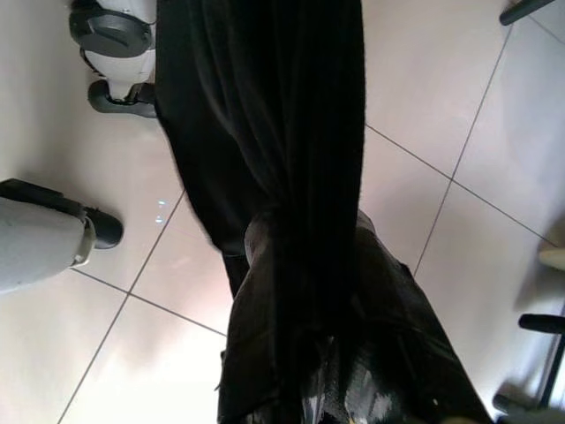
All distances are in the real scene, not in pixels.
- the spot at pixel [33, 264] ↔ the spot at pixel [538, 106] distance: 1123 millimeters.
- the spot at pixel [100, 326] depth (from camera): 692 millimeters.
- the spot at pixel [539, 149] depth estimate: 899 millimeters.
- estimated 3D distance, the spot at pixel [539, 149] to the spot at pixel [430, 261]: 428 millimeters.
